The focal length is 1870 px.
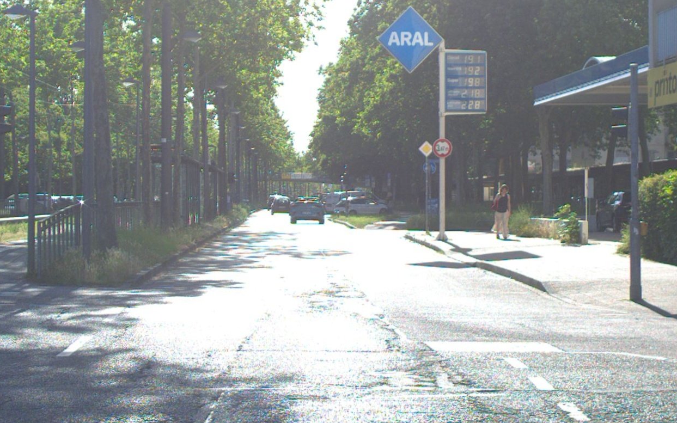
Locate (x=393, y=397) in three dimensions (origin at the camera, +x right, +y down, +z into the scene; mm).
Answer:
(391, 1314, 13313)

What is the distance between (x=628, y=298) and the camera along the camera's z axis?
27540mm

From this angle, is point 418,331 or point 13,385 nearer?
point 13,385

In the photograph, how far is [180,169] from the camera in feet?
178

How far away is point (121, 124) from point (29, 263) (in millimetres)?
4203

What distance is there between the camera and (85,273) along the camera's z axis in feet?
101

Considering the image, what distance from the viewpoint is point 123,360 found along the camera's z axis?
15977 millimetres

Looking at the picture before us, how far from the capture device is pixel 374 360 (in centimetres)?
1634

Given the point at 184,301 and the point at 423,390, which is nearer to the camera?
the point at 423,390

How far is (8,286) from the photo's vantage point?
2805 centimetres

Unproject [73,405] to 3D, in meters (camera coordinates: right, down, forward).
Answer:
(-1.81, 1.31, 12.67)

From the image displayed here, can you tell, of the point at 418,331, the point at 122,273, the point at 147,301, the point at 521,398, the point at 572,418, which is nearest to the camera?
the point at 572,418

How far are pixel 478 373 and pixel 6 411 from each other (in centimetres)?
452

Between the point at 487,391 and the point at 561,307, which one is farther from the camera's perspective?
the point at 561,307

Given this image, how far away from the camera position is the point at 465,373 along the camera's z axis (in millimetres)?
15236

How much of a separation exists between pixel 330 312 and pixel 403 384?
907 centimetres

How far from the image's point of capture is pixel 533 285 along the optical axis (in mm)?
30695

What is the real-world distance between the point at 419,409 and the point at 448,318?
10411 millimetres

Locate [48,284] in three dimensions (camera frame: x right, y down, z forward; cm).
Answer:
(-442, 111, 2831)

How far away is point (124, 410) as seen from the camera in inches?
487

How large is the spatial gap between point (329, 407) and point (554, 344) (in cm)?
669

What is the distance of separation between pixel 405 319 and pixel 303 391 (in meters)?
8.80

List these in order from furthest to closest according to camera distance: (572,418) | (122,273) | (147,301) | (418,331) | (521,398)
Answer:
(122,273)
(147,301)
(418,331)
(521,398)
(572,418)
